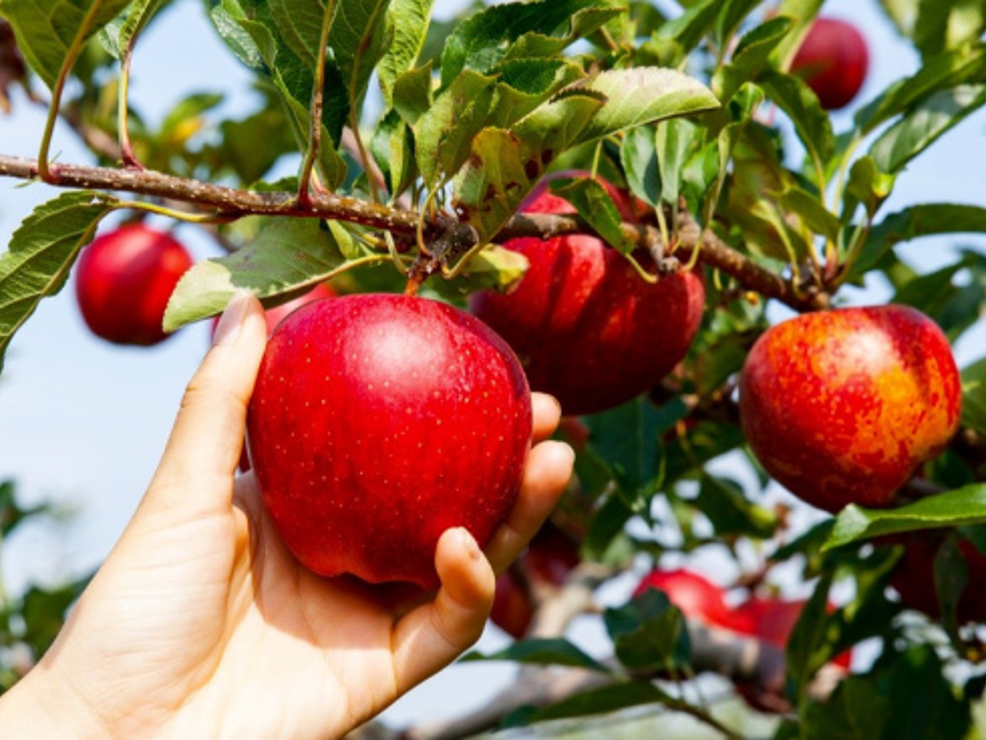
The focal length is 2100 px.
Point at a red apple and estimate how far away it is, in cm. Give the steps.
Location: (387, 433)
Endpoints: (318, 574), (449, 306)
Size in the image = sqrt((449 - 318)**2 + (574 - 306)**2) = 298 px
Physical size ~ 8.4 cm
Distance = focal length * physical size / size in the image = 2100 * 8.4 / 298 = 59.2 cm
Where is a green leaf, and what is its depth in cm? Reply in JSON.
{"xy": [956, 513], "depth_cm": 61.7}
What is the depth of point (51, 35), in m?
0.555
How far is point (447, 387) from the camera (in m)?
0.587
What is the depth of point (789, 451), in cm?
69.7
